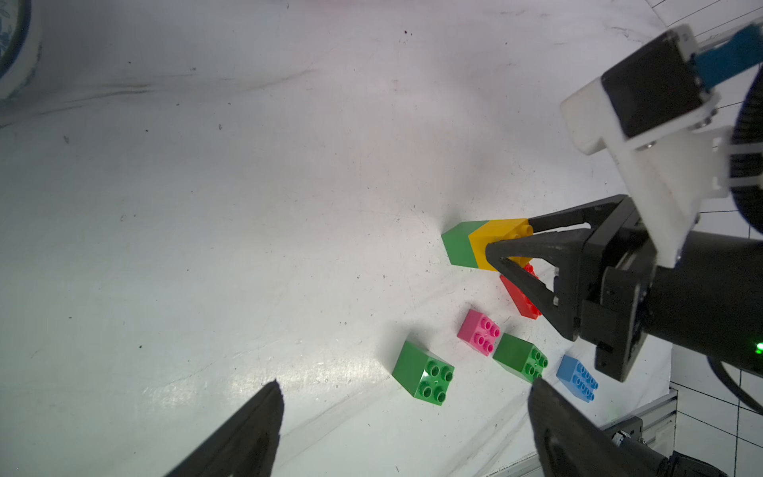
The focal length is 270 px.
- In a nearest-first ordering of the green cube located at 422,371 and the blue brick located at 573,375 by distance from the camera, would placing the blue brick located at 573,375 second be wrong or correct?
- Correct.
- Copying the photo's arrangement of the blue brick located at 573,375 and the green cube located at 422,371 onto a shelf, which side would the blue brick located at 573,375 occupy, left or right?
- Right.
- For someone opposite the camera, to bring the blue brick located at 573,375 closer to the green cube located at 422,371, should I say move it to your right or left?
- Right.
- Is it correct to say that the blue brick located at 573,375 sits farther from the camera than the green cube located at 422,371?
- Yes.
